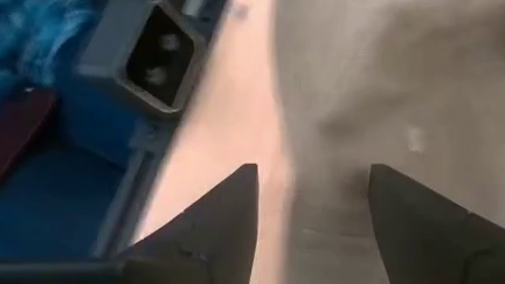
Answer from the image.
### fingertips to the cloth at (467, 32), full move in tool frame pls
4cm right, 4cm up, 1cm forward.

